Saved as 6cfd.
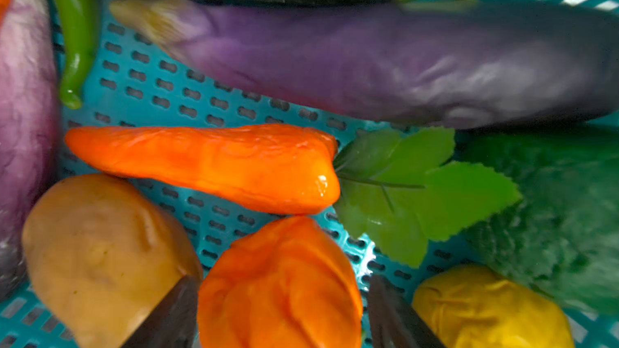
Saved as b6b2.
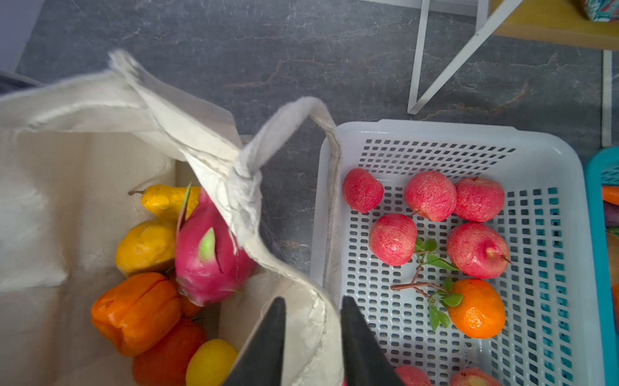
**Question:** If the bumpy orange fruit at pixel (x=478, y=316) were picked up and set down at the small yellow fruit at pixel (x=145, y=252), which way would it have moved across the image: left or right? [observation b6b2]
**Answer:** Left.

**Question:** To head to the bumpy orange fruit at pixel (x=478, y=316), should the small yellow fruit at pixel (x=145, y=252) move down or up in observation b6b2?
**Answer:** Down.

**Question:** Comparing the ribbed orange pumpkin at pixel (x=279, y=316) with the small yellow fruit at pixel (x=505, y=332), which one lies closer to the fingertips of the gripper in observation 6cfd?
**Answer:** The ribbed orange pumpkin.

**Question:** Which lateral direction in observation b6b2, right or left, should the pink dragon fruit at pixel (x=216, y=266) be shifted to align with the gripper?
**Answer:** Right.

